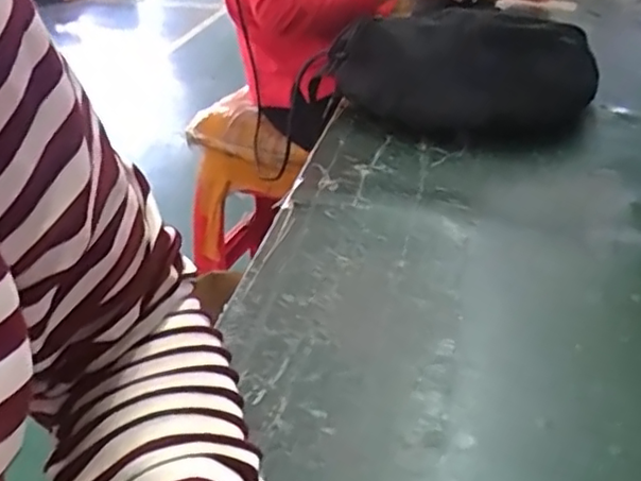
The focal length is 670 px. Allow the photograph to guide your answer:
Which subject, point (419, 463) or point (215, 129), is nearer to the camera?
point (419, 463)

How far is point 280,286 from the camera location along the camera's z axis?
44.0 cm

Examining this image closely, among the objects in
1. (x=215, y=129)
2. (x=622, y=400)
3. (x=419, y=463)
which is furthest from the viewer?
(x=215, y=129)

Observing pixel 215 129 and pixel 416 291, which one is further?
pixel 215 129

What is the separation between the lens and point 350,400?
360 mm

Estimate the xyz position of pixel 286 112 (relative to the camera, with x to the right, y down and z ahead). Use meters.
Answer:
(-0.050, -0.187, 0.974)

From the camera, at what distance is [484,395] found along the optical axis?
0.36 metres

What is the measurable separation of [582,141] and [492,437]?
1.163ft

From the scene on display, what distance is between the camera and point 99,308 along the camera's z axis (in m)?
0.26

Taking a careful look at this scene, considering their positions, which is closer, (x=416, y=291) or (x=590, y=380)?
(x=590, y=380)

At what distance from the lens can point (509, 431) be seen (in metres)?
0.34

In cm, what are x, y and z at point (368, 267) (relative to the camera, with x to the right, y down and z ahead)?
(3.3, 1.8, 45.5)

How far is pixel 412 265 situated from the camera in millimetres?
456

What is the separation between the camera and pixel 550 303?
1.387 ft

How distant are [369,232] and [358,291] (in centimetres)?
6.9

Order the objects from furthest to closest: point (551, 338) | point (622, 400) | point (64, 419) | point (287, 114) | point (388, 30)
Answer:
point (287, 114) → point (388, 30) → point (551, 338) → point (622, 400) → point (64, 419)

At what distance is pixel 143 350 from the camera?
281mm

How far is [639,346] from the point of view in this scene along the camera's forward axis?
1.275 feet

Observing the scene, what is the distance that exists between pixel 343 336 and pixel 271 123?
2.154ft

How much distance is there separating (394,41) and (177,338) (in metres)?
0.41

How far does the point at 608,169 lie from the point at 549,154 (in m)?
0.06

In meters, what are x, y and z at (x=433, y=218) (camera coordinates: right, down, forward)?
(0.086, -0.017, 0.502)

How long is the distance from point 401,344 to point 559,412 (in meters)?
0.10
